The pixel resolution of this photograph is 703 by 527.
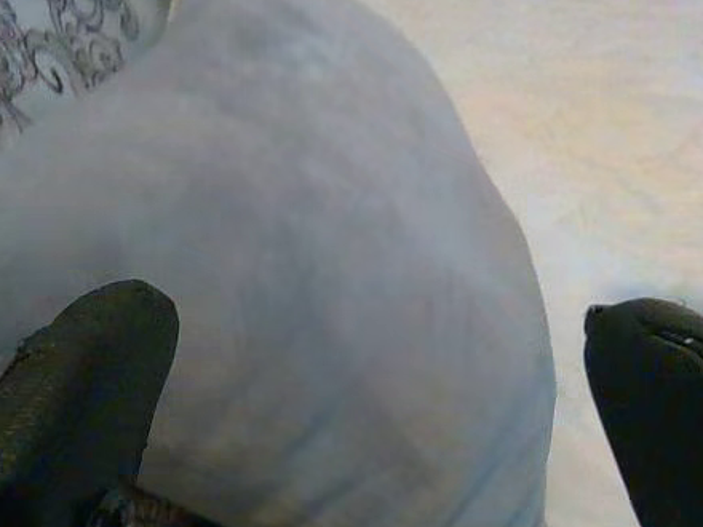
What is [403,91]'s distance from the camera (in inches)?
11.92

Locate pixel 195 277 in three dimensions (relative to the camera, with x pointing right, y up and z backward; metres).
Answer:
(-0.042, -0.004, -0.174)

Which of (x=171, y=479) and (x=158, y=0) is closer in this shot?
(x=171, y=479)

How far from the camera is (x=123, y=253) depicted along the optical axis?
16.8cm

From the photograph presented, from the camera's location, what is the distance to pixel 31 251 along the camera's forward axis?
6.36 inches

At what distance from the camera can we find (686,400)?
3.02 inches

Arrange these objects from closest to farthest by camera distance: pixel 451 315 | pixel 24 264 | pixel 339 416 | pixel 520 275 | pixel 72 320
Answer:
pixel 72 320, pixel 24 264, pixel 339 416, pixel 451 315, pixel 520 275

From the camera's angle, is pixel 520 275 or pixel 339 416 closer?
pixel 339 416

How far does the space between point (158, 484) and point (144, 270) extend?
0.205 feet

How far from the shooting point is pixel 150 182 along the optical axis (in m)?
0.18

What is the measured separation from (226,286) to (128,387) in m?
0.10

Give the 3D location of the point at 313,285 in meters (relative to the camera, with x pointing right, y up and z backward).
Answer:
(-0.011, -0.007, -0.192)

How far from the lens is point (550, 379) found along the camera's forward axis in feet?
0.86

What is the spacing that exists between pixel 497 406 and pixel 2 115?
0.696ft

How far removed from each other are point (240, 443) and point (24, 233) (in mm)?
79

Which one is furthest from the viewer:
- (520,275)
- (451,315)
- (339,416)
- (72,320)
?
(520,275)

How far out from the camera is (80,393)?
0.223 ft

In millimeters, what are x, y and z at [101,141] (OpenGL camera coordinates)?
(-73, 35, -187)

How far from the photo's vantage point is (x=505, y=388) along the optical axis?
9.29 inches

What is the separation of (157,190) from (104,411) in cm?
11.6

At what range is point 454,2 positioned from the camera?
889 millimetres

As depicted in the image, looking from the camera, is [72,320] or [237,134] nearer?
[72,320]

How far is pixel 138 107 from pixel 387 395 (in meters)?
0.12
